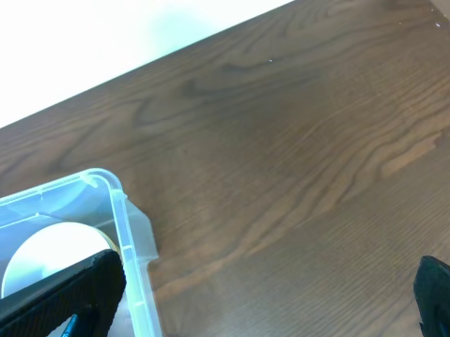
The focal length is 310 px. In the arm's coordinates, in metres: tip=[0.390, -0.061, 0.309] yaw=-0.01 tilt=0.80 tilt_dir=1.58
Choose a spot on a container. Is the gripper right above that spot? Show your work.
Container: pixel (83, 198)
Spot straight below the gripper: (272, 284)
Offset right in the picture: about -0.197 m
Offset up in the picture: about 0.082 m
Picture right, in the arm's axes = (cos(yaw), sin(yaw)) = (cos(-0.01), sin(-0.01)) = (1.000, -0.010)
Picture up, in the arm's axes = (-sin(yaw), cos(yaw)) = (0.010, 1.000)
Move = offset right * picture right + offset up * picture up = -0.197 * (1.000, -0.010) + 0.082 * (0.010, 1.000) = (-0.196, 0.084) m
New position = tip + move = (0.390, -0.061) + (-0.196, 0.084) = (0.194, 0.023) m
Distance to move = sqrt((-0.196)^2 + 0.084^2) = 0.213 m
Lined up (within 0.02 m)? 0.213 >= 0.02, so no
